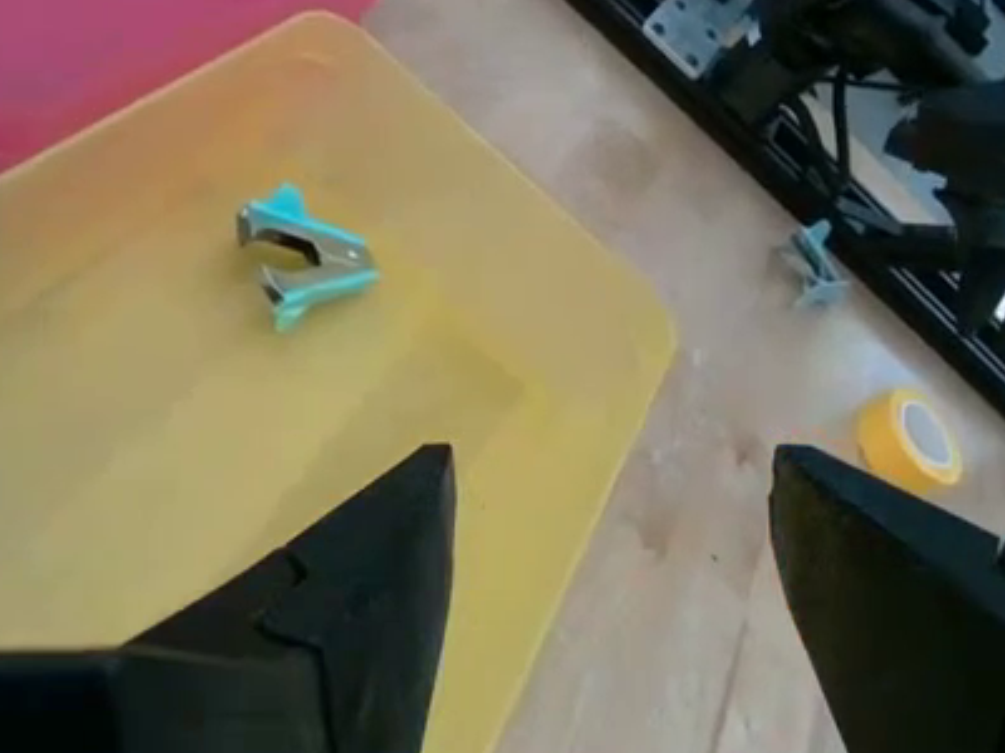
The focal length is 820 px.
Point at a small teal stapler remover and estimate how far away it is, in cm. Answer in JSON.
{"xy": [277, 222], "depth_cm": 29.4}
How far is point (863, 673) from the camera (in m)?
0.082
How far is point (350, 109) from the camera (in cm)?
31.8
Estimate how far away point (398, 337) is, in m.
0.325
